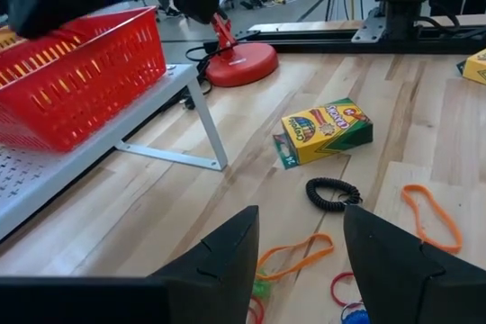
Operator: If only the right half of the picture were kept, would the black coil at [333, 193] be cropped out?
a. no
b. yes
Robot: a
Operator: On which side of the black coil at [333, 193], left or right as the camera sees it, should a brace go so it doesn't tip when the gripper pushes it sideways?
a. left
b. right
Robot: b
